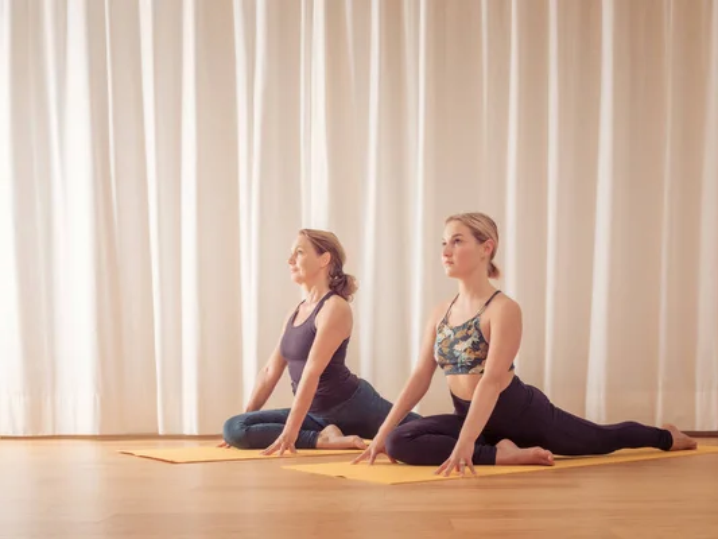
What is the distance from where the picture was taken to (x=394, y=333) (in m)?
4.25

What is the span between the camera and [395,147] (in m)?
4.31

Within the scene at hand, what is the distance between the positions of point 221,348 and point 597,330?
153cm

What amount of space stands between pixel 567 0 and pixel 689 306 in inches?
53.6

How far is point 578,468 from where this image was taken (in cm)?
288

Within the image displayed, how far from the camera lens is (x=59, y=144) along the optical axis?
4.28 m

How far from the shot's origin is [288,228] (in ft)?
14.0

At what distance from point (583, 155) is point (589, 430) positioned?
1.57 meters

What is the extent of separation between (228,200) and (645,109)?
177cm

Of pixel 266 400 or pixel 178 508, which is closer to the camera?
pixel 178 508

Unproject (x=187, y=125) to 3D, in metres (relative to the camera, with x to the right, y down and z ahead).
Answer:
(-0.70, -0.59, 4.29)

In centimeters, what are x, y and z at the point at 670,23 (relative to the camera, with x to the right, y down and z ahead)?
(129, -102, 433)

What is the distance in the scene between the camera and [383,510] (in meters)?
2.07

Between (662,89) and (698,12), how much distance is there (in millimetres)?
358

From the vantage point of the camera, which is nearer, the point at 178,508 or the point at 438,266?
the point at 178,508

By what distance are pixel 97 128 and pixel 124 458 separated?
5.05ft

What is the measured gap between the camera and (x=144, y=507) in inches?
84.7

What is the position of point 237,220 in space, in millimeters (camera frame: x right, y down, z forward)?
(-496, -201, 4278)

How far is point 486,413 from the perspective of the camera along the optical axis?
2.81 m

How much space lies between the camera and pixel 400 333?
4246mm

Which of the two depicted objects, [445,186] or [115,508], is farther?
[445,186]
